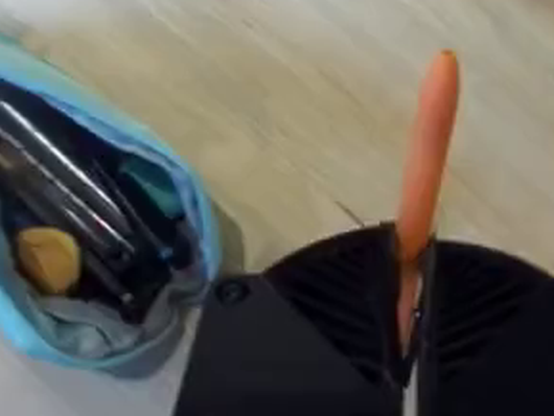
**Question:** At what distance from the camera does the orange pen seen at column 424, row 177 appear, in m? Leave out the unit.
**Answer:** 0.172

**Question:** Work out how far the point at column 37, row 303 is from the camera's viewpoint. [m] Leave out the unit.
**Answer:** 0.365

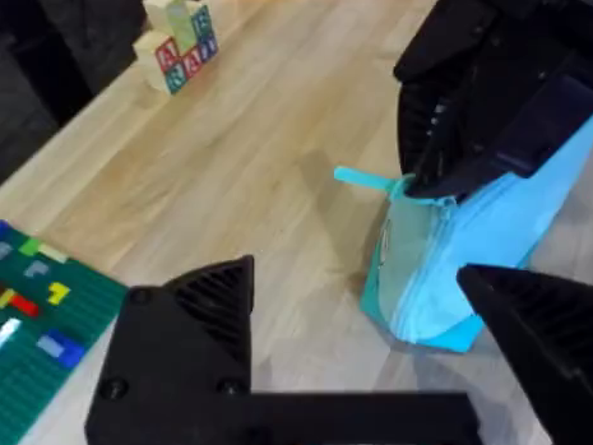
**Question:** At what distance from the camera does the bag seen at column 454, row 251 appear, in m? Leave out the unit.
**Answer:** 0.267

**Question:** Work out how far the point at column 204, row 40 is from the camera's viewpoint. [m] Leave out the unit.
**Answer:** 0.523

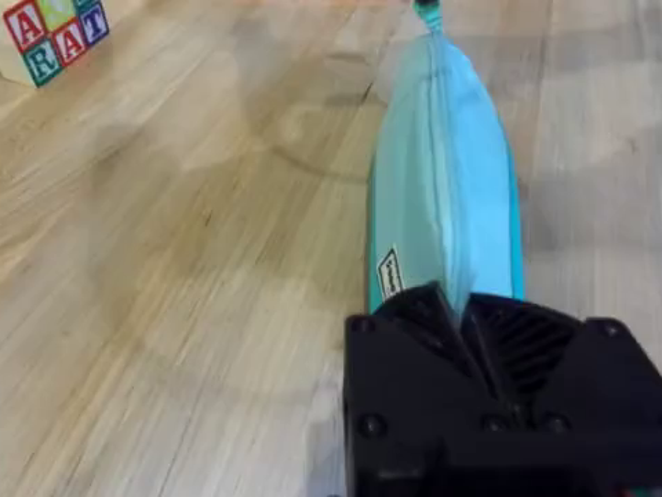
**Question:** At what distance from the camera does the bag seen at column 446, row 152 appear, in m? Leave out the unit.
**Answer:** 0.215

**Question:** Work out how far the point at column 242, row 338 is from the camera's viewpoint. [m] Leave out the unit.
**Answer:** 0.269

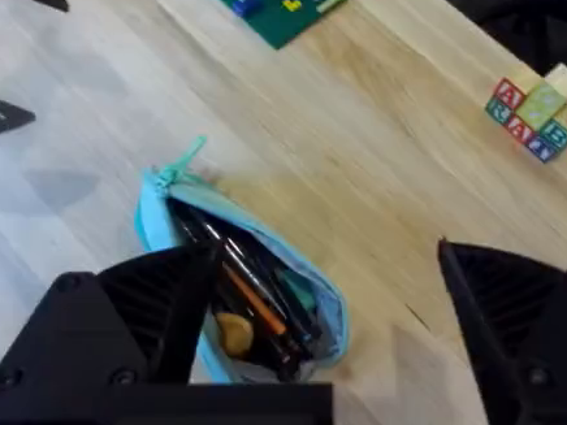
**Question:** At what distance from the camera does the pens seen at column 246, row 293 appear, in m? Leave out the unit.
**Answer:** 0.408

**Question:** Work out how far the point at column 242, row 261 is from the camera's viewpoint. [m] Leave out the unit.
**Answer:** 0.419

